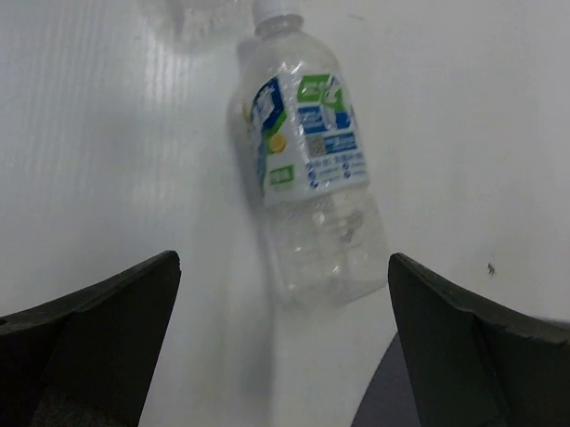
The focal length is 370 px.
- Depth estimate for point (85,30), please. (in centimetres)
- approx. 22.1 centimetres
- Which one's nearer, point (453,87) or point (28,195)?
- point (28,195)
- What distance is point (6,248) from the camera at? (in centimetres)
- approx. 20.2 centimetres
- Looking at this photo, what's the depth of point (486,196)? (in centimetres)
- approx. 35.4 centimetres
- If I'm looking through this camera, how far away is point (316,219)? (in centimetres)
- approx. 21.4 centimetres
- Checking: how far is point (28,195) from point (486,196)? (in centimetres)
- approx. 37.5 centimetres
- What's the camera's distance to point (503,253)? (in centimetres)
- approx. 36.0 centimetres
